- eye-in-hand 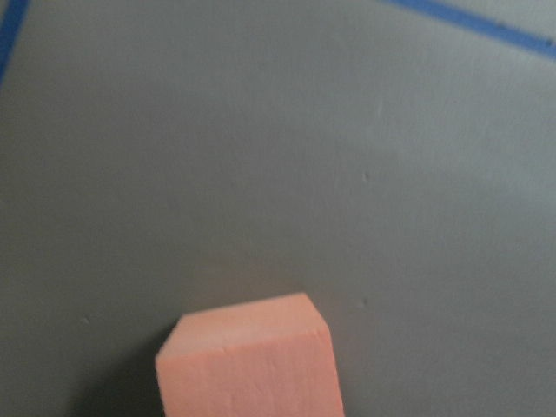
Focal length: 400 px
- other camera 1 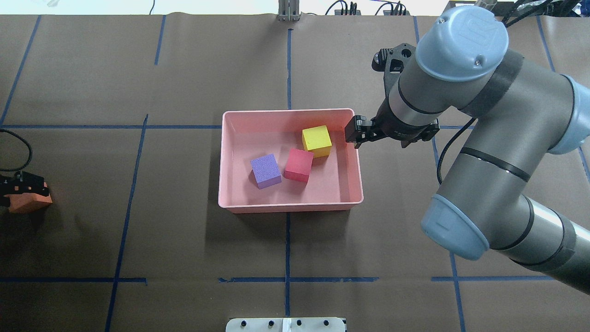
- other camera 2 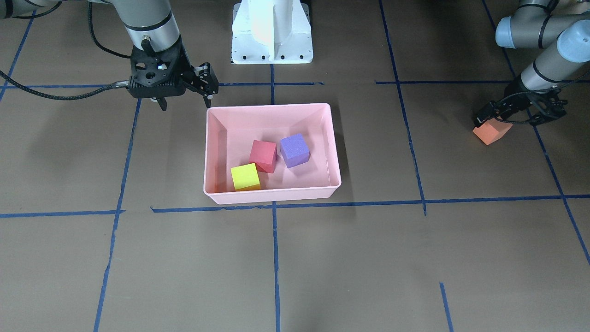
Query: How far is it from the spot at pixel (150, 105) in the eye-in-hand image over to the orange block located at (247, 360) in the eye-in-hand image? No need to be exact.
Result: About 13 cm apart.
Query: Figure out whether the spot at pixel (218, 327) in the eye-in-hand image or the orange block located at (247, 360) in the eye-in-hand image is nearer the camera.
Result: The orange block located at (247, 360) in the eye-in-hand image is closest.
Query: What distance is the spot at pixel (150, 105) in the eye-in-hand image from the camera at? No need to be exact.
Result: Looks like 20 cm.
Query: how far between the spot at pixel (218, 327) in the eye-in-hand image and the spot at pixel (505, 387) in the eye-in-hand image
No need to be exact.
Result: Just about 16 cm.
